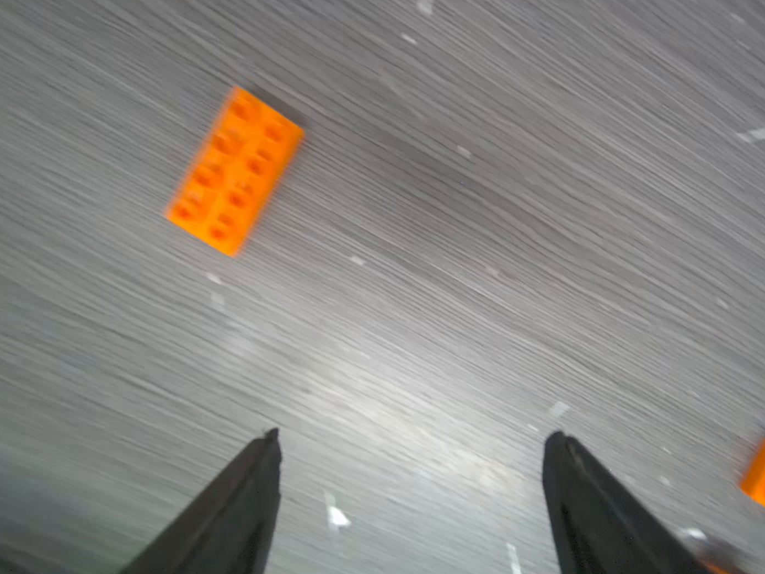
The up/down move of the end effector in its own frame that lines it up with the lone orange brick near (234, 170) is 4.5 cm up.
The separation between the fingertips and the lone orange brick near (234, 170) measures 13.1 cm.
